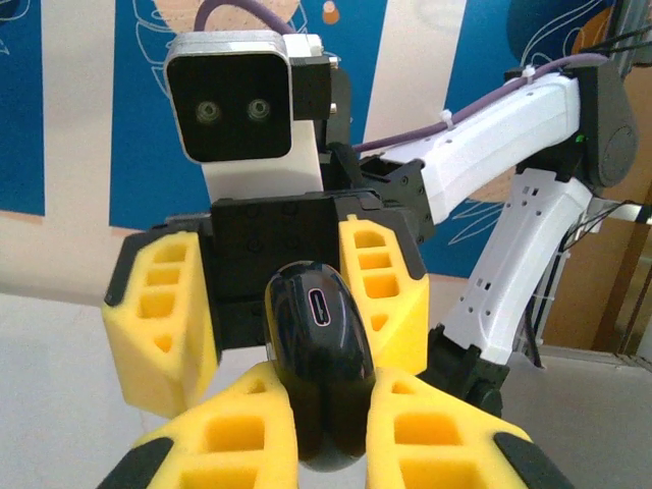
Is the charging case at (317, 368) nearer to the point the photo was taken from than pixel (523, 128)?
Yes

Estimate depth: pixel (196, 330). Roughly is fine.
127mm

I'd like the distance from the camera to pixel (74, 149). Roughly is fine.
670mm

